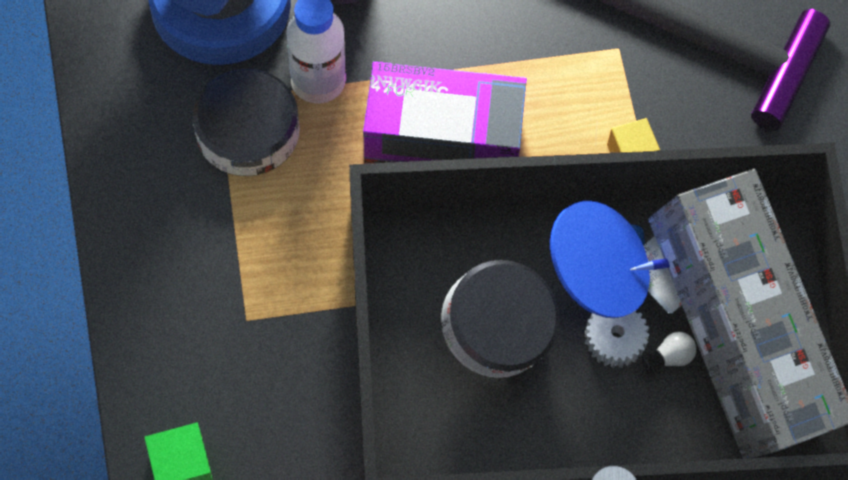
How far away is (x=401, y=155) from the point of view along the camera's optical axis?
140.4 centimetres

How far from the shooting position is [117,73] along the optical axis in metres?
1.469

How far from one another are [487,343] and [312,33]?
284mm

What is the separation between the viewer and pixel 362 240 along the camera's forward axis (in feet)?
4.357

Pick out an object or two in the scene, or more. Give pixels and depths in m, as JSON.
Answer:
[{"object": "box", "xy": [750, 315], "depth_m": 1.278}, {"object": "bottle", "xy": [316, 51], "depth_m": 1.389}]

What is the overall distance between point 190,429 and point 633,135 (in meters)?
0.428

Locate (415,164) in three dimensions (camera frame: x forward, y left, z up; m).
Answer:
(1.356, 0.007, 0.058)

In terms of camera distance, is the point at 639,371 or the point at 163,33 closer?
the point at 639,371

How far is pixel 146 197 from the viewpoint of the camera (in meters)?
1.422

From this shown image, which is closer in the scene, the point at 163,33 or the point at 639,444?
the point at 639,444

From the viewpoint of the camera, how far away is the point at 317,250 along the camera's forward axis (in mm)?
1406

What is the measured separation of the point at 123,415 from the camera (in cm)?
134.5

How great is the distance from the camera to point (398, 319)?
1.380 meters

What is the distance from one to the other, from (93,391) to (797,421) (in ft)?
3.900

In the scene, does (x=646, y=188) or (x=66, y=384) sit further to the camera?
(x=66, y=384)

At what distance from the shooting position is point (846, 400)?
1.276 m

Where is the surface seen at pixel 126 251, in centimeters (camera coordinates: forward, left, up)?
(140.2, 23.8, -0.9)

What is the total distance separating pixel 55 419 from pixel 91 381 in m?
0.066
